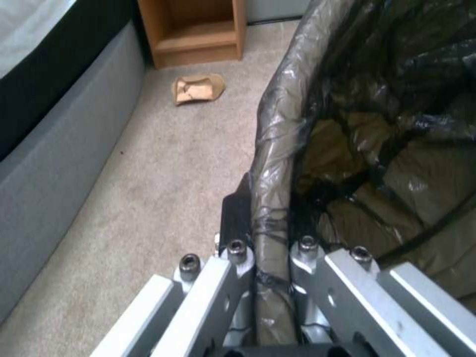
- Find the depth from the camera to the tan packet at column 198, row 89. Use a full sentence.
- The camera is separated from the tan packet at column 198, row 89 by 935 millimeters.
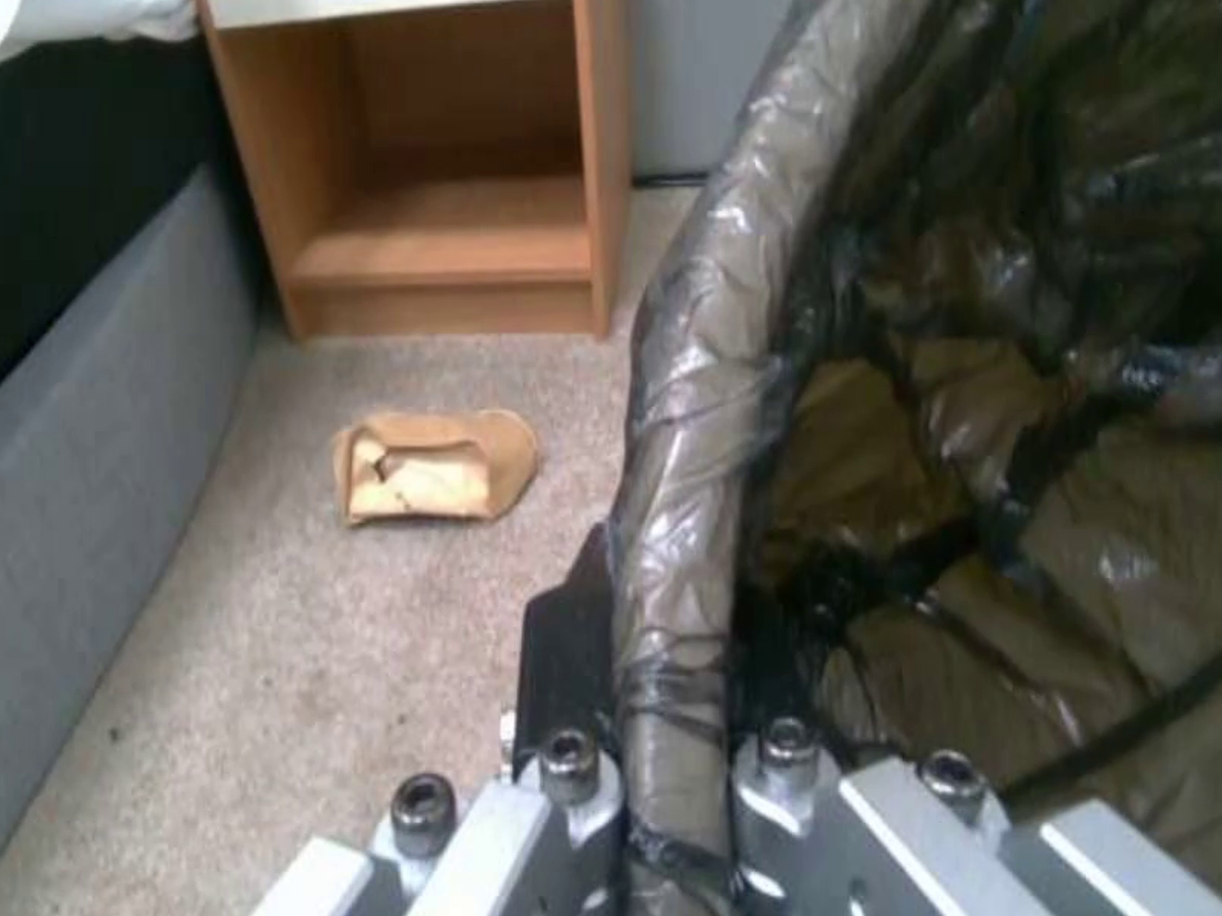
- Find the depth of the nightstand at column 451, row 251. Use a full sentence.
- The camera is separated from the nightstand at column 451, row 251 by 944 millimeters.
